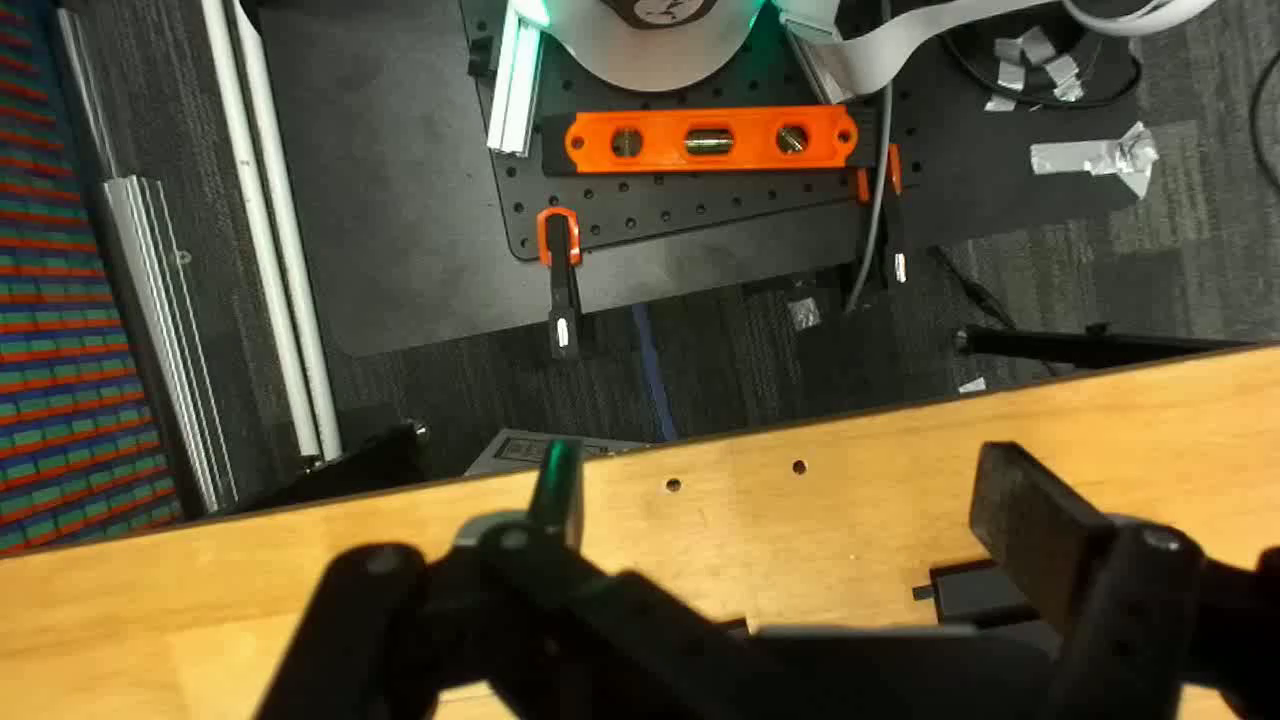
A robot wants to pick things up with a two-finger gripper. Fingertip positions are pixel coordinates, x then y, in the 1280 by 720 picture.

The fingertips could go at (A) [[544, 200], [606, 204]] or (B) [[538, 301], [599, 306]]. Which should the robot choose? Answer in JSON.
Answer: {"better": "B", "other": "slips"}

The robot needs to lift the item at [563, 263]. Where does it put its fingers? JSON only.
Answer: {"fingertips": [[540, 285], [591, 282]]}

